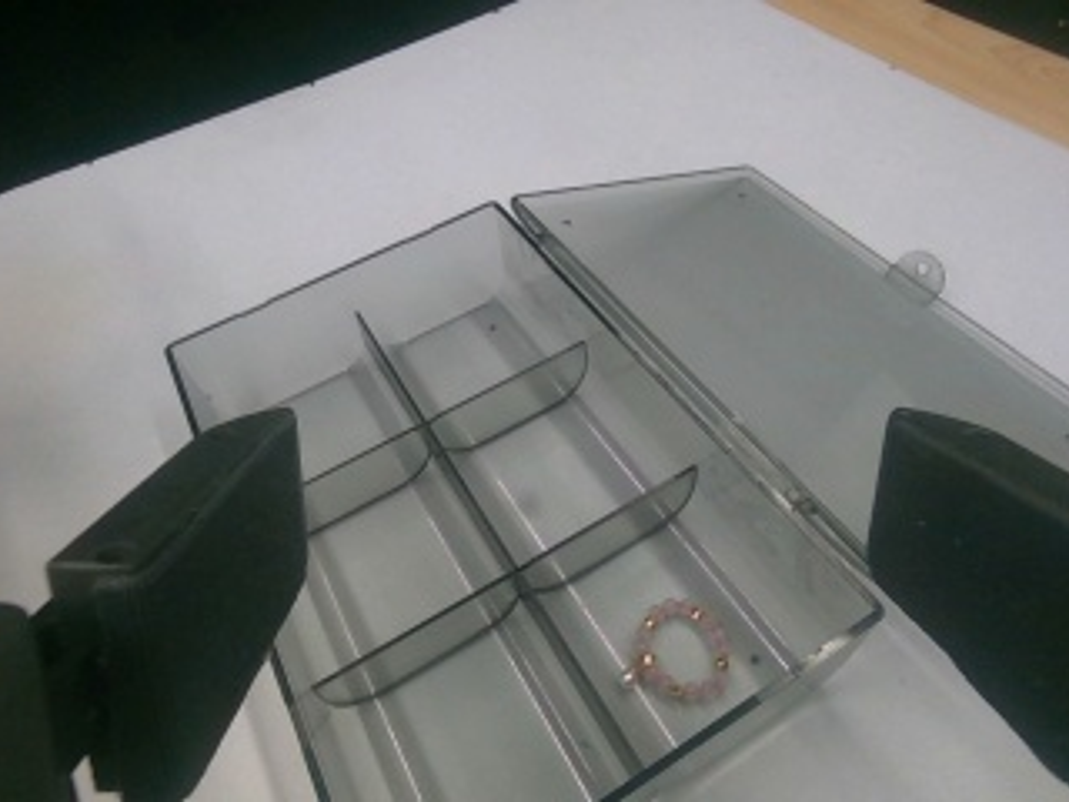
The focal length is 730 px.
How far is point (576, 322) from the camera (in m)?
0.244
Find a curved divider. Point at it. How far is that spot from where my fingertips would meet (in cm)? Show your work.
Where the fingertips would meet: at (567, 443), depth ≈ 11.2 cm
Curved divider: at (592, 546), depth ≈ 20.8 cm
Forward = object depth − fingertip depth = 20.8 − 11.2 = 9.6 cm
Right of the fingertips ≈ 1.5 cm
Down from the fingertips ≈ 3.5 cm
Distance = √(forward² + right² + down²) = √(9.6² + 1.5² + 3.5²) = 10.3 cm
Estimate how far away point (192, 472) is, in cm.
7.5
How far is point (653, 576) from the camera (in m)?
0.216
